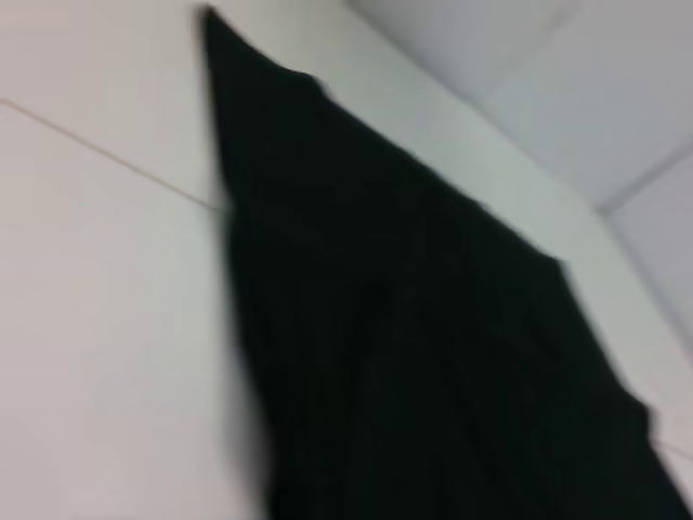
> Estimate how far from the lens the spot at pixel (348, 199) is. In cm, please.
52.4 cm
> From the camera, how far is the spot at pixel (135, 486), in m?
0.244 m
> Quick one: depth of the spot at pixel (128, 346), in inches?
11.1 in
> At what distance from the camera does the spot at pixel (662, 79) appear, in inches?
41.5 in
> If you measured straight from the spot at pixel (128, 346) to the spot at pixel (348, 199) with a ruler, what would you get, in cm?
27.5 cm
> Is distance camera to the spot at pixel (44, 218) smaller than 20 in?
yes
